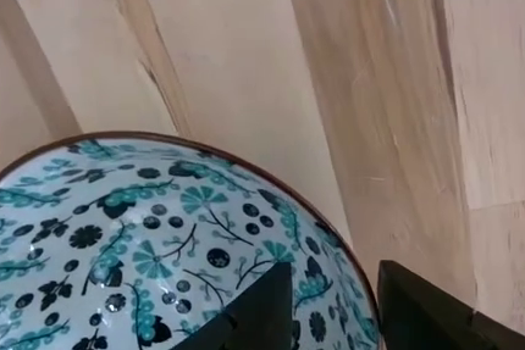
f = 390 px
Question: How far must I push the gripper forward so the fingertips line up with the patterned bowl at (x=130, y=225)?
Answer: 0.043 metres.

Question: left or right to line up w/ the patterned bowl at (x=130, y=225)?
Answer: The answer is left.

